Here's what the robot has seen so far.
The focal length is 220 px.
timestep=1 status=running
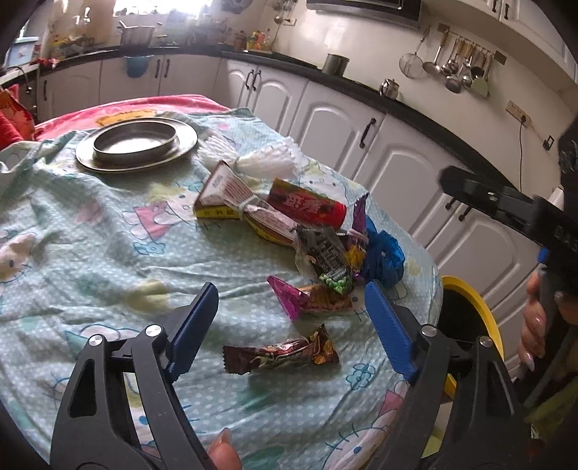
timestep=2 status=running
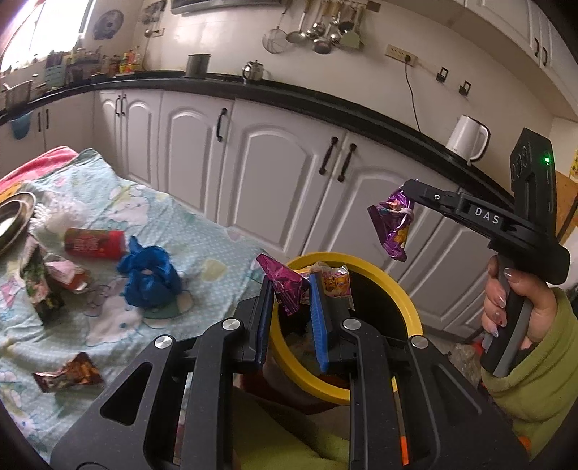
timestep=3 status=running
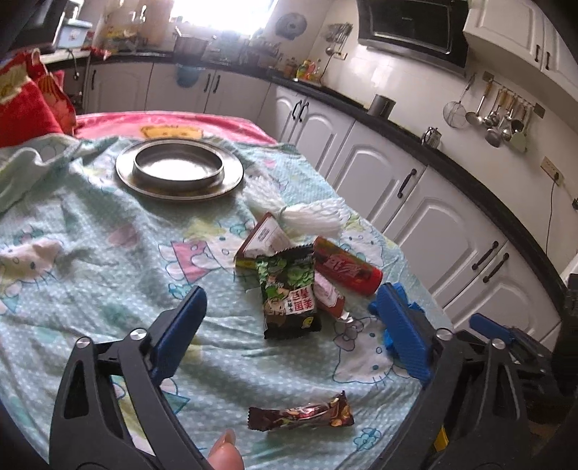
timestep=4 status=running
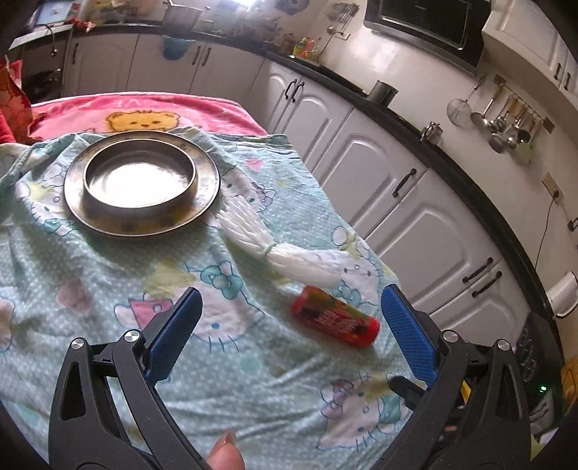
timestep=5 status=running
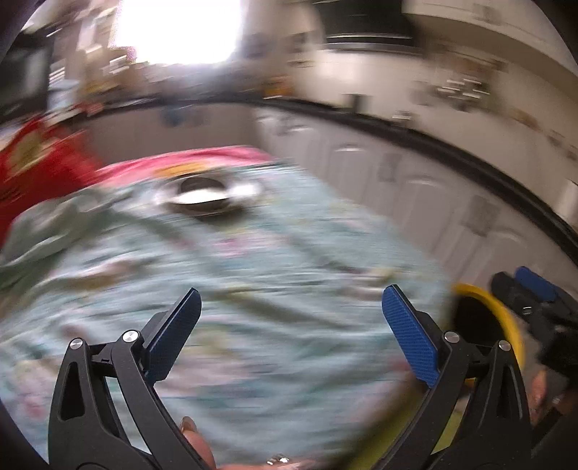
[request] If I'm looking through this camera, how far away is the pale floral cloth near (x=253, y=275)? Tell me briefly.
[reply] The depth is 0.267 metres.
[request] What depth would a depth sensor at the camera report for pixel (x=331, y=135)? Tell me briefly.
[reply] It's 1.043 metres away.
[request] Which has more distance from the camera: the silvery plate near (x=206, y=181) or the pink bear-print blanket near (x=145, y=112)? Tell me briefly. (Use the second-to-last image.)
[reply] The pink bear-print blanket, I'd say.
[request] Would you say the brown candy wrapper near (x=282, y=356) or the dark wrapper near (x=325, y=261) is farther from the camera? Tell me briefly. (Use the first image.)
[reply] The dark wrapper is further away.
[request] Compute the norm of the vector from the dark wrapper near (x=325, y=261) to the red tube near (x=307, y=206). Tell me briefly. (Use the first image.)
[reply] That's roughly 0.082 metres.
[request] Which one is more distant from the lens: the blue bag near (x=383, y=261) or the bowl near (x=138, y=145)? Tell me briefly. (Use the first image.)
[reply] I think the bowl.
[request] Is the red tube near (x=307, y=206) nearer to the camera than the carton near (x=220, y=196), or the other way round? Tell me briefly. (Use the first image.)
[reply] Should be the carton.
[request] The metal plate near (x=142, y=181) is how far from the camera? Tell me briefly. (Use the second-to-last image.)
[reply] 0.216 metres or so.
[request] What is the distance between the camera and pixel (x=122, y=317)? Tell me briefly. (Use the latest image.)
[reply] 0.174 metres, roughly.
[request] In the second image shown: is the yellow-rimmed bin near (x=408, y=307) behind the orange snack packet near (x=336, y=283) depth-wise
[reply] Yes
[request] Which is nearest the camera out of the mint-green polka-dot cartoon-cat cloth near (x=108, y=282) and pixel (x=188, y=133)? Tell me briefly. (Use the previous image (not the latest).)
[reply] The mint-green polka-dot cartoon-cat cloth near (x=108, y=282) is in front.
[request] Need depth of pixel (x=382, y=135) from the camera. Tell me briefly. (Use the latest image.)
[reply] Depth: 0.821 metres.
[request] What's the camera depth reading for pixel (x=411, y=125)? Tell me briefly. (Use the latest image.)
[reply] I'd say 1.062 metres.
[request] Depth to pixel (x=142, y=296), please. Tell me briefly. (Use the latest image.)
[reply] Roughly 0.203 metres from the viewpoint.
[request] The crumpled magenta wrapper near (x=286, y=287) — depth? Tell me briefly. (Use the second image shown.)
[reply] Roughly 0.115 metres.
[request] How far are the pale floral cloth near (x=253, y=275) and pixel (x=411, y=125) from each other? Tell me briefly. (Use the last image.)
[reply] Straight line: 1.293 metres.
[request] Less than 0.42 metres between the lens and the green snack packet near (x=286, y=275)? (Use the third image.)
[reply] Yes
